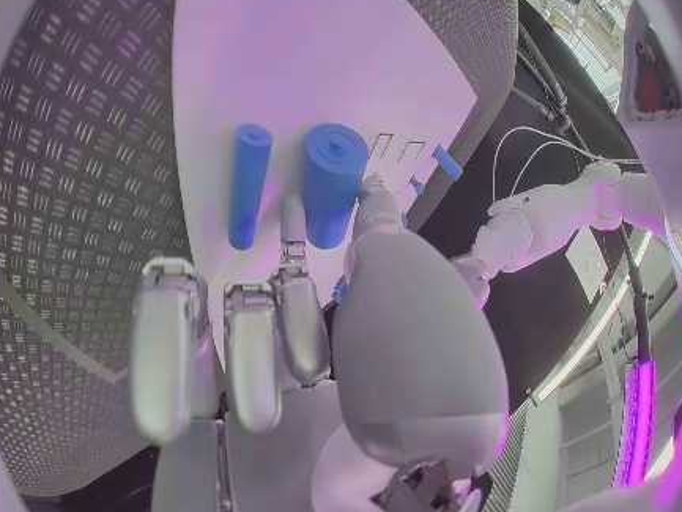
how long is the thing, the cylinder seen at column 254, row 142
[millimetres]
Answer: 50 millimeters
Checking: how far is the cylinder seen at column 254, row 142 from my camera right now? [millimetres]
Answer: 72 millimeters
